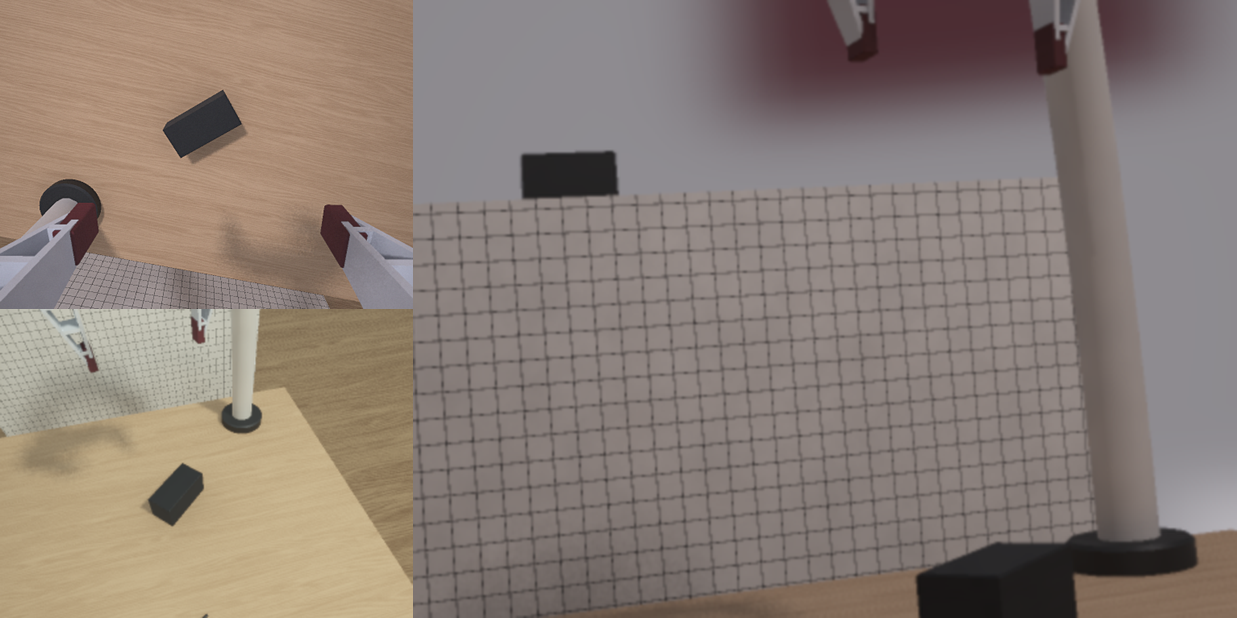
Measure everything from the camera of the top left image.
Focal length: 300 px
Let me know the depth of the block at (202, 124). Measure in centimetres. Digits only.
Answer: 39.1
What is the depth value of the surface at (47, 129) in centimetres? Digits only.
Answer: 44.4
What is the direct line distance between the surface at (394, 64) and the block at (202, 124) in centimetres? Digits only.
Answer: 28.2
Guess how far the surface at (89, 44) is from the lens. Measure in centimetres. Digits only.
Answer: 40.7
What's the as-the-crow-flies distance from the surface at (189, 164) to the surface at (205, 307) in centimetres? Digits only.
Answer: 48.3
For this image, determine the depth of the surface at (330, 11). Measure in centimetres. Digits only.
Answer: 39.5
